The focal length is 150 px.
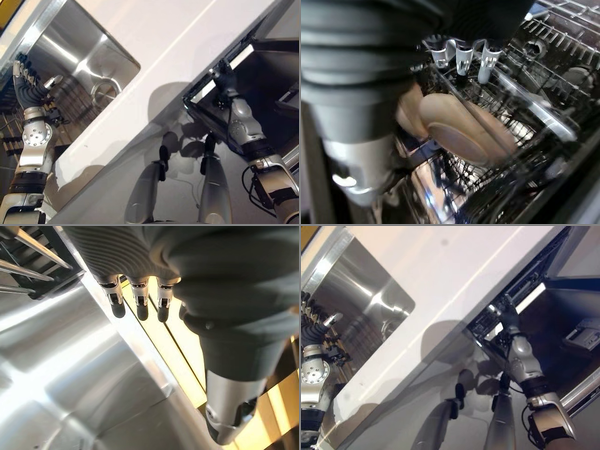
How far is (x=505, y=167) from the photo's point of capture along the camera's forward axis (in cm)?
13.4

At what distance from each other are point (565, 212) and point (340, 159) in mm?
118

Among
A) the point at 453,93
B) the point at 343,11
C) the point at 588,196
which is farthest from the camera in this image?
the point at 453,93

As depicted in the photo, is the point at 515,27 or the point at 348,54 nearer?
the point at 348,54

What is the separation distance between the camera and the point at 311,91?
4.3 centimetres

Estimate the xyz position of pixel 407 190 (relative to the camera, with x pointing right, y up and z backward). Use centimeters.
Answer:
(-4.4, -8.5, -17.9)

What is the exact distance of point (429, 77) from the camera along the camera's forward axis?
5.36 inches

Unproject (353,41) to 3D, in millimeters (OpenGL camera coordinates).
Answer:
(-23, 20, -37)

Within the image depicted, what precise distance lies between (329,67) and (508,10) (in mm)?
59

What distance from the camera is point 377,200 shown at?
0.157 meters

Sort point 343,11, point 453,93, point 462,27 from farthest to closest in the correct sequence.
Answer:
point 453,93, point 462,27, point 343,11

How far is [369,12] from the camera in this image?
3.4 centimetres

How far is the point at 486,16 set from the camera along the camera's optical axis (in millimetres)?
51

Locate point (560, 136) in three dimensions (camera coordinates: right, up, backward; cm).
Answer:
(10.5, -1.5, -13.5)

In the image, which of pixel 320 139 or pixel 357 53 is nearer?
pixel 357 53

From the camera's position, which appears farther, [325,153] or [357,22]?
[325,153]

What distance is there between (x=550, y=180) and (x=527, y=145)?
5.4 centimetres

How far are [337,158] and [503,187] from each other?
0.340ft

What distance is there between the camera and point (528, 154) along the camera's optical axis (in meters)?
0.134

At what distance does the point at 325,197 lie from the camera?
0.209ft

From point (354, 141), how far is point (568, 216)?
4.42 inches

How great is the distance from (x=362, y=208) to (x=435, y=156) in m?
0.080

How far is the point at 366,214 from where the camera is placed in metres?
0.079
